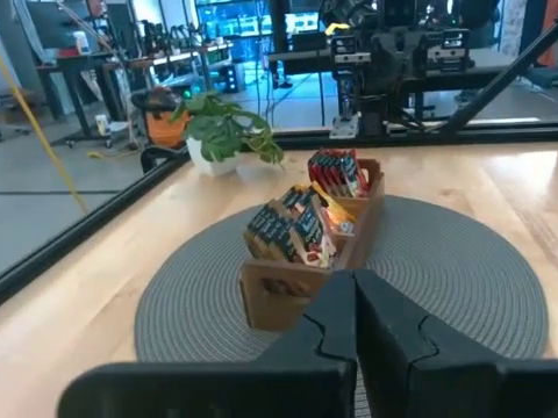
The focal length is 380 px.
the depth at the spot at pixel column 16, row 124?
Somewhere near 414.5 centimetres.
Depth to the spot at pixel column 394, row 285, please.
It's 31.3 centimetres away.
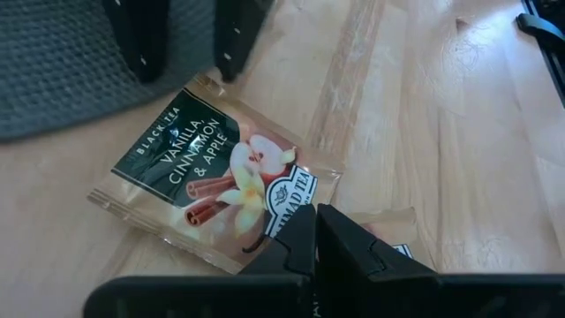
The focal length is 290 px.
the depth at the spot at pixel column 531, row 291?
Somewhere near 3.6 centimetres.
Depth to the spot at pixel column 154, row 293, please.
It's 3.6 centimetres away.
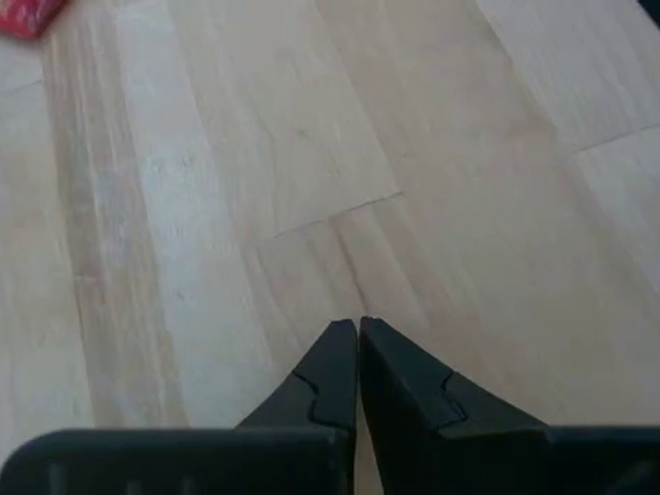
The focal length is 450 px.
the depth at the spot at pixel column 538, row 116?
Somewhere near 12.7 centimetres.
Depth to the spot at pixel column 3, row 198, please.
It's 12.7 centimetres away.
